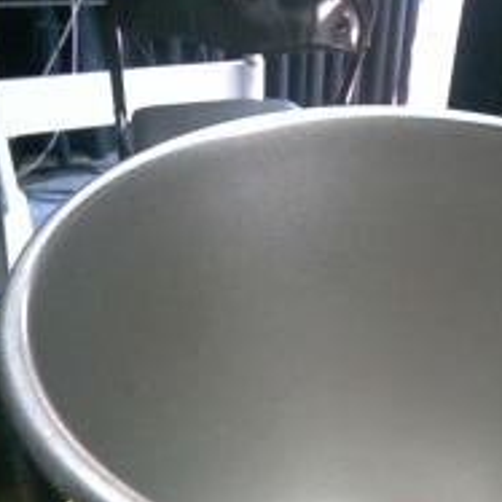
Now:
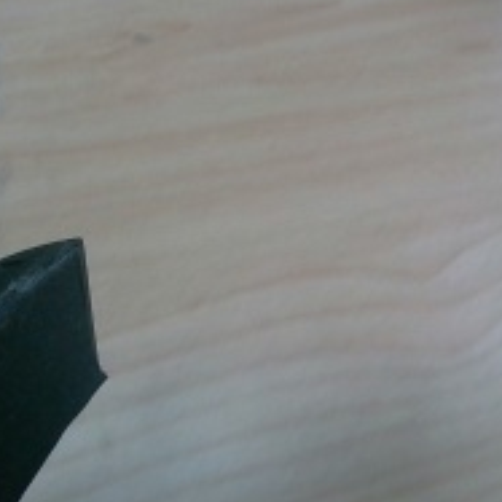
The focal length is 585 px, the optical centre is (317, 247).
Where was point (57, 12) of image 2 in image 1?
out of view
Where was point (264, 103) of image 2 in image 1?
out of view
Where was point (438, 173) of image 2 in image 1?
out of view
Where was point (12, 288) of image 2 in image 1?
on the gripper
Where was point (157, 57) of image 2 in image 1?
out of view
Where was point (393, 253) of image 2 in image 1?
out of view
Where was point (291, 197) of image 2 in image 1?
out of view
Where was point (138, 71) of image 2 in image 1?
out of view
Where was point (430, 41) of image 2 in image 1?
out of view
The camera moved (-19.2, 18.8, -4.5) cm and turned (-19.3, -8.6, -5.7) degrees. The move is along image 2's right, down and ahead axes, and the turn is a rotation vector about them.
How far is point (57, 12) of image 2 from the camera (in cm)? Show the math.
Same point in image 1: out of view, so can't triangulate
Estimated depth ≈ 26.6 cm
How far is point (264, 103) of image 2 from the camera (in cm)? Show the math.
Same point in image 1: out of view, so can't triangulate
Estimated depth ≈ 22.5 cm
